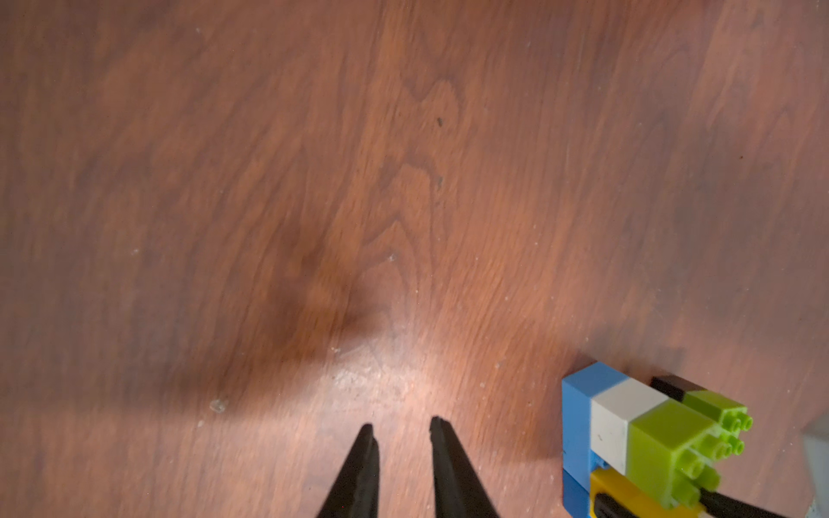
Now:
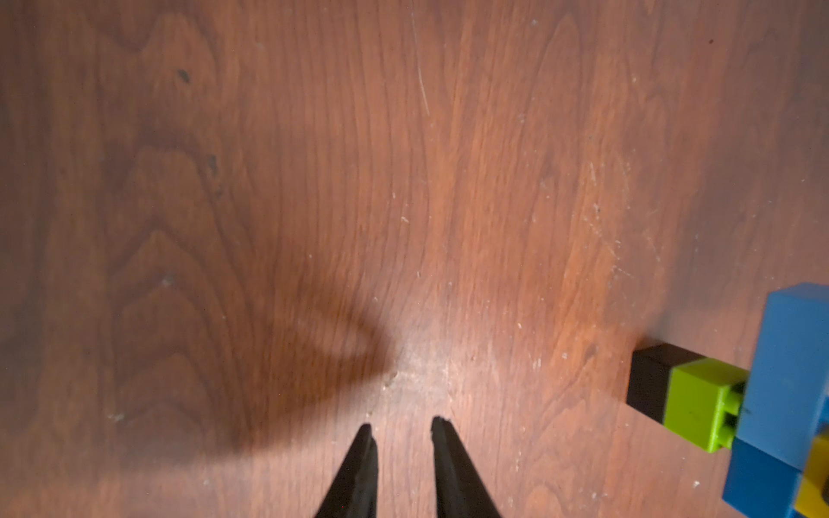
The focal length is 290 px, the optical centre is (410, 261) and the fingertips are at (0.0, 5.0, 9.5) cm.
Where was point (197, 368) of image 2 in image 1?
[391, 325]
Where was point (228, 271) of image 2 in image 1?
[428, 259]
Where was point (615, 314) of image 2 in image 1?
[647, 344]
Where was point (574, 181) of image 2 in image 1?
[641, 239]
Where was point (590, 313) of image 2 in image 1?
[631, 341]
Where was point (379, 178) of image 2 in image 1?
[529, 213]
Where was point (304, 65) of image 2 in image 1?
[506, 128]
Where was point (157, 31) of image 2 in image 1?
[433, 90]
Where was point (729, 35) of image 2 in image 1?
[753, 155]
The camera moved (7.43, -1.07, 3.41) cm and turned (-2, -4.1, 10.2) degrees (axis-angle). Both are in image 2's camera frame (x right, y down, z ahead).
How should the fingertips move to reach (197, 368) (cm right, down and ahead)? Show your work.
In image 1: (391, 325)
Lens distortion: small
Corrected for the turn = (391, 325) rotated by (2, 4.1, -10.2) degrees = (422, 315)
Shift in x = 422 - 197 = 225 px
Pixels from centre = 422 - 410 = 12 px
Depth = (focal length × move right - pixels from centre × move ahead) / shift = (290 × 7.43 - 12 × 3.41) / 225 = (2154.7 - 40.92) / 225 = 2113.78 / 225 = 9.4 cm
Right of the camera ≈ -6.9 cm
Down from the camera ≈ 3.2 cm
Offset = (right, down, depth) - fingertips = (-6.9, 3.2, 9.4) - (0.0, 5.0, 9.5) = (-6.9, -1.8, -0.1) cm
Between the fingers? no
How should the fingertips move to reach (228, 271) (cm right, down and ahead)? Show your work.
In image 1: (428, 259)
Lens distortion: small
Corrected for the turn = (428, 259) rotated by (2, 4.1, -10.2) degrees = (447, 244)
Shift in x = 447 - 228 = 219 px
Pixels from centre = 447 - 410 = 37 px
Depth = (focal length × move right - pixels from centre × move ahead) / shift = (290 × 7.43 - 37 × 3.41) / 219 = (2154.7 - 126.17) / 219 = 2028.53 / 219 = 9.3 cm
Right of the camera = (x - centre x) × depth / focal length = (228 - 410) × 9.3 / 290 = -5.8 cm
Down from the camera = (y - centre y) × depth / focal length = (271 - 261) × 9.3 / 290 = 0.3 cm
Offset = (right, down, depth) - fingertips = (-5.8, 0.3, 9.3) - (0.0, 5.0, 9.5) = (-5.8, -4.7, -0.2) cm
Between the fingers? no
